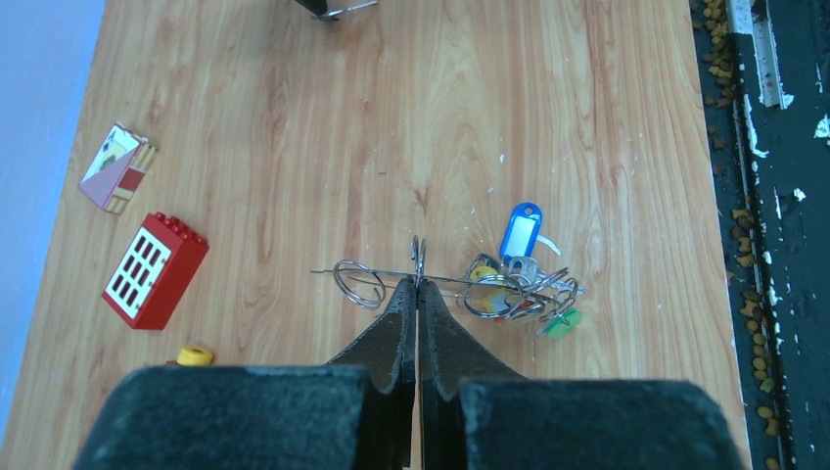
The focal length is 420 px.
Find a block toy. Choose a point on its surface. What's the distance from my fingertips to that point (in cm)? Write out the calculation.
Where the fingertips would meet: pixel (418, 288), depth ≈ 14.9 cm
Block toy: pixel (162, 258), depth ≈ 39.4 cm
Forward = object depth - fingertip depth = 39.4 - 14.9 = 24.5 cm
Right of the fingertips ≈ -24.2 cm
Down from the fingertips ≈ 0.1 cm
Distance = √(forward² + right² + down²) = √(24.5² + (-24.2)² + 0.1²) = 34.4 cm
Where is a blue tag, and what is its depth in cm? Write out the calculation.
Position in the image: (526, 217)
Edge pixels: (513, 256), (531, 203)
Span in pixels = √((531 - 513)² + (256 - 203)²) = 56 px
Real span ≈ 4.1 cm
Depth = focal length · real span / span in pixels = 420 · 4.1 / 56 = 30.7 cm
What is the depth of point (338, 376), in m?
0.04
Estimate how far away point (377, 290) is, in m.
0.34
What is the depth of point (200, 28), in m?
0.51
